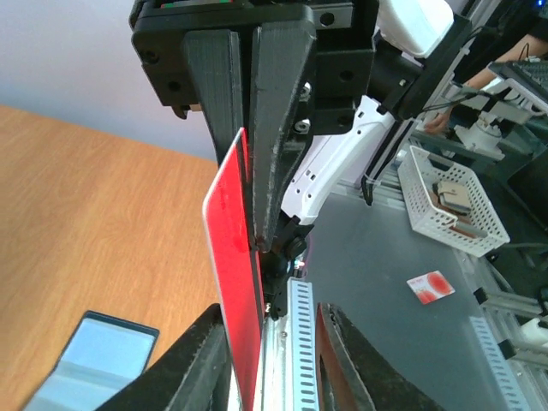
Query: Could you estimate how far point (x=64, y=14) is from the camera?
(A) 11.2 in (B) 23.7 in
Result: (B) 23.7 in
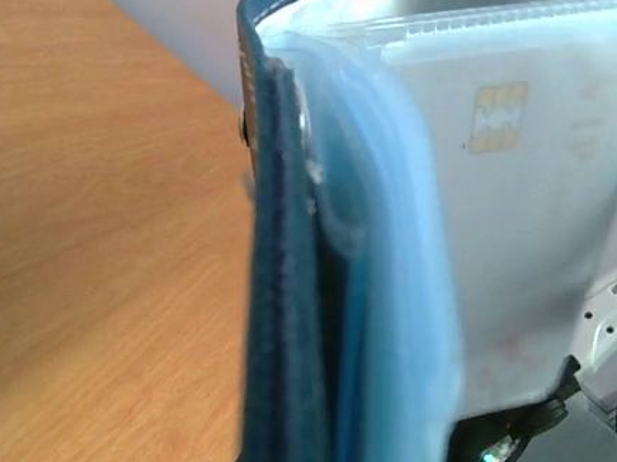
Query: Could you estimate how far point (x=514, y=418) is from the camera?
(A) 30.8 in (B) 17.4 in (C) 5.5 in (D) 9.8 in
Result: (B) 17.4 in
